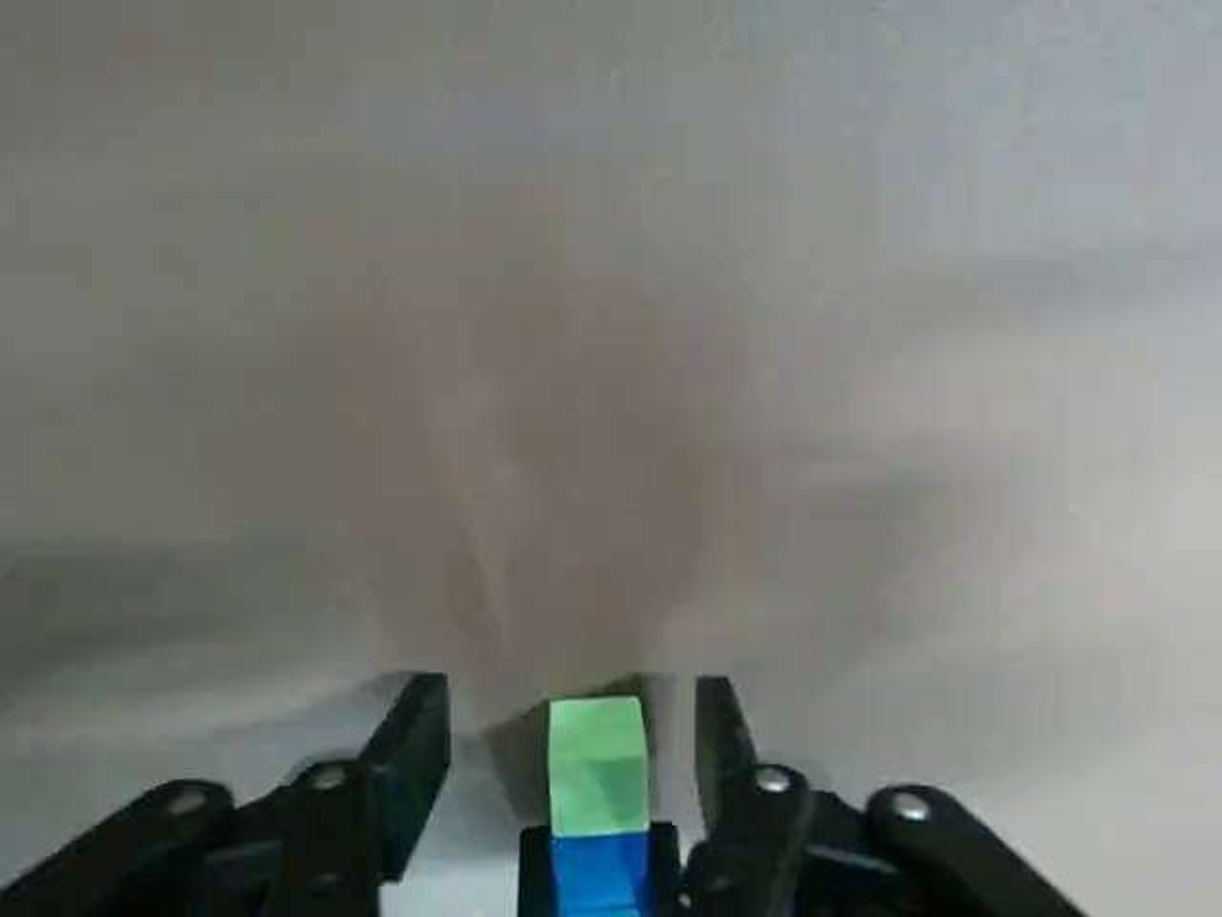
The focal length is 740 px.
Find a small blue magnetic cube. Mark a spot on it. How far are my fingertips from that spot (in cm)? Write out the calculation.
Where the fingertips would meet: pixel (575, 709), depth: about 15.6 cm
Small blue magnetic cube: pixel (600, 870), depth: about 14.1 cm
Ahead = object depth - fingertip depth = 14.1 - 15.6 = -1.5 cm
Right of the fingertips: about 0.6 cm
Down from the fingertips: about 2.6 cm
Distance = sqrt(ahead^2 + right^2 + down^2) = sqrt((-1.5)^2 + 0.6^2 + 2.6^2) = 3.1 cm
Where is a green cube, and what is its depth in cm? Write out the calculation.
Position in the image: (596, 736)
Edge pixels: (548, 769), (647, 765)
Span in pixels = sqrt((647 - 548)^2 + (769 - 765)^2) = 99 px
Physical span: about 1.9 cm
Distance from the camera = focal length * physical span / span in pixels = 740 * 1.9 / 99 = 14.2 cm
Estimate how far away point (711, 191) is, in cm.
12.9
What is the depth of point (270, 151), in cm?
12.2
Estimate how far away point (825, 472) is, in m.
0.147
